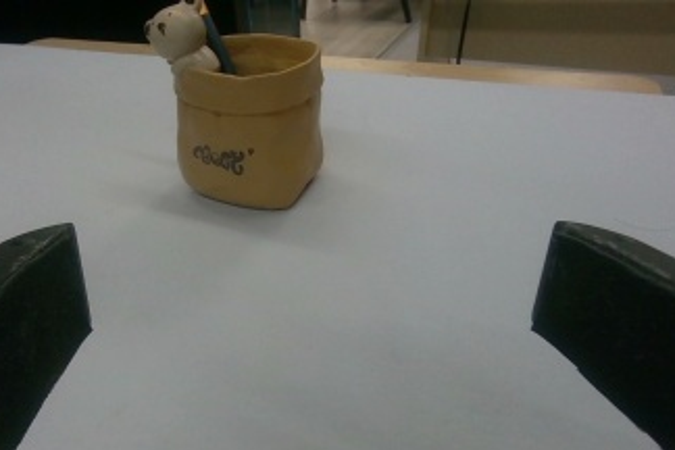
* **depth reading for the tan pouch-shaped cup:** 22.8 centimetres
* **the tan pouch-shaped cup - width:** 7.5 centimetres
